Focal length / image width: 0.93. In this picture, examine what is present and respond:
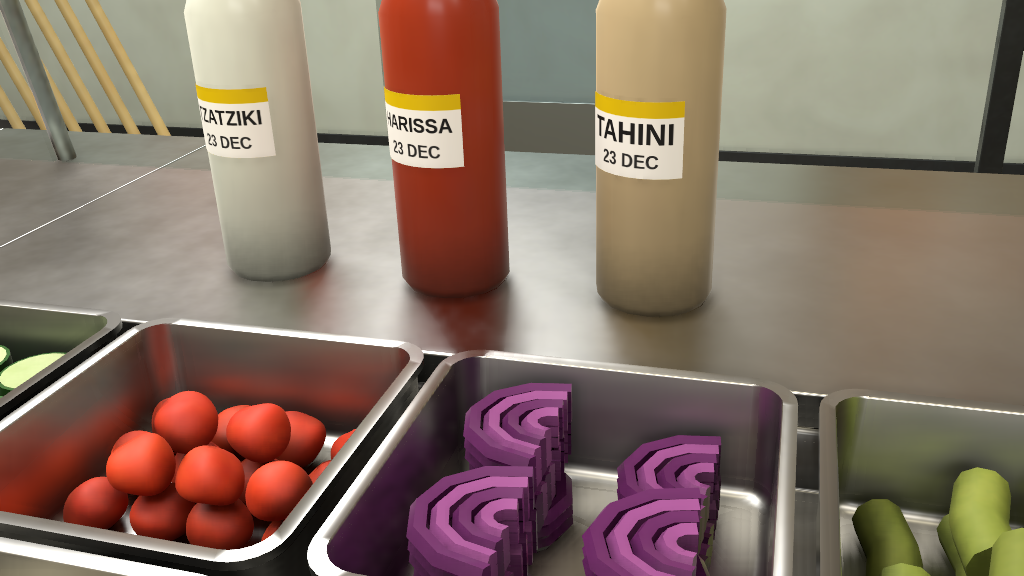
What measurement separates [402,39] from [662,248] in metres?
0.175

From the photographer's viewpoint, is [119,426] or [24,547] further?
[119,426]

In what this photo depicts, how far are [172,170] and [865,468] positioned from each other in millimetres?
616

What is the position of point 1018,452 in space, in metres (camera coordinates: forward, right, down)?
(0.416, 0.219, 0.071)

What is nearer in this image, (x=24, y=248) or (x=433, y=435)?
(x=433, y=435)

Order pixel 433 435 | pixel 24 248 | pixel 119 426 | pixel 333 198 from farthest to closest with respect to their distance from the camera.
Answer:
pixel 333 198 → pixel 24 248 → pixel 119 426 → pixel 433 435

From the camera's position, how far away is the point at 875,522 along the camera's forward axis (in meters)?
0.410

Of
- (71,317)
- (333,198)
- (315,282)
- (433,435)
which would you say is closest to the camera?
(433,435)

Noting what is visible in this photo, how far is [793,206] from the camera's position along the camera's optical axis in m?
0.680

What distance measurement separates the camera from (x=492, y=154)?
0.535 metres

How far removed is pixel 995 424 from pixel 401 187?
1.054 feet

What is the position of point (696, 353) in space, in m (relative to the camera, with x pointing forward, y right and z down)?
(0.488, 0.094, 0.033)

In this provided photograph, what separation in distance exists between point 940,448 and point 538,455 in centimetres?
18.0

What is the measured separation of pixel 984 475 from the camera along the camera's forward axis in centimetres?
39.8

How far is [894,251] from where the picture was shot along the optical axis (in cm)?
59.9

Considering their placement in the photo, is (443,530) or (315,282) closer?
(443,530)

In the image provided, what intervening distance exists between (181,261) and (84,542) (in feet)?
0.981

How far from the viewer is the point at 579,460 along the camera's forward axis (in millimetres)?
482

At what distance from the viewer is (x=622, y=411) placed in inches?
18.23

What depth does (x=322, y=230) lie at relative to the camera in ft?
1.971

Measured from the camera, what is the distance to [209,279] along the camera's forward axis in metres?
0.598

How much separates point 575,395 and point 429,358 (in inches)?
3.26

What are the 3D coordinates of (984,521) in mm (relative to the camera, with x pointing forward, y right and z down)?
(372, 183, 90)
